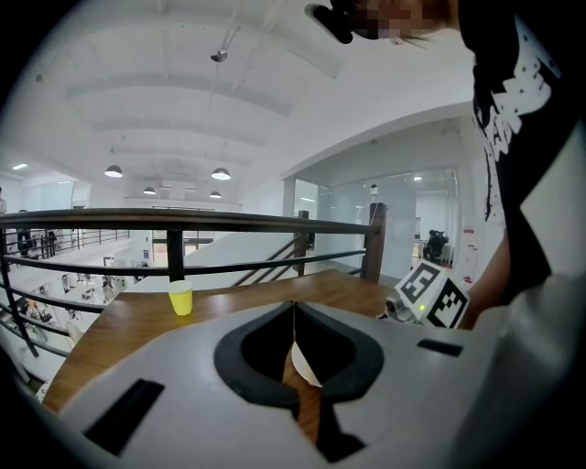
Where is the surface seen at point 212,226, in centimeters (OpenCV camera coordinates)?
(-31.5, -2.9, 50.6)

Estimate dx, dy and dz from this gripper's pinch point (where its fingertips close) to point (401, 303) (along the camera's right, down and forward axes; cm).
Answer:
(15.0, 4.7, 4.6)

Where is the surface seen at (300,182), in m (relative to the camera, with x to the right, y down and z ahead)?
(0.261, -1.544, 4.005)

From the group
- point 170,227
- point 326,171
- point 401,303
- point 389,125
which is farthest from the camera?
point 326,171

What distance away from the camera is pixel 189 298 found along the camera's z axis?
0.30 m

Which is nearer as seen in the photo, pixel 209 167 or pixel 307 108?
pixel 307 108

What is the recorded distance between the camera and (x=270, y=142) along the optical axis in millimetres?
3514

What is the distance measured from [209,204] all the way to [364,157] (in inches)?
242.25

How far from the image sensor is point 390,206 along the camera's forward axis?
279.9 centimetres

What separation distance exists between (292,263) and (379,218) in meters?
1.15

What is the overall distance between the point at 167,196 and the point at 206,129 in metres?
3.42

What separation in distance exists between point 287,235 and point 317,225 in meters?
1.73

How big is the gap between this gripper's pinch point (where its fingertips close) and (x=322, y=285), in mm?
511

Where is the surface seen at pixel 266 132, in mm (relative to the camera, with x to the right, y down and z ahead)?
(-702, -2843, 3321)

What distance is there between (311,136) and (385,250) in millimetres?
2937

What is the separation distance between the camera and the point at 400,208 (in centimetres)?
261.5

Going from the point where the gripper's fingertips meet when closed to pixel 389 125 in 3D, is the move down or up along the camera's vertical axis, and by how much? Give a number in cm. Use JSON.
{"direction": "up", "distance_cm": 126.7}

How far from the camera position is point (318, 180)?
13.598 ft

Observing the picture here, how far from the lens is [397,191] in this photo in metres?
2.63

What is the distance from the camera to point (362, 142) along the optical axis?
155.2cm

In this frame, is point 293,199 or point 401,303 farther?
point 293,199

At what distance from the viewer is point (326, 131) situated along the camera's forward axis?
1852 mm

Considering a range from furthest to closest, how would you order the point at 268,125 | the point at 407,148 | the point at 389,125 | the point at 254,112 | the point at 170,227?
the point at 268,125 → the point at 254,112 → the point at 407,148 → the point at 389,125 → the point at 170,227

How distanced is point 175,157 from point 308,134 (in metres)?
4.47

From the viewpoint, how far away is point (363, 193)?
132.57 inches

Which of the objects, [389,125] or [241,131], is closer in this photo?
[389,125]

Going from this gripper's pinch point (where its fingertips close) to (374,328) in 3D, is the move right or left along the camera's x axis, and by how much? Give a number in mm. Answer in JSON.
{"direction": "right", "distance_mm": 34}
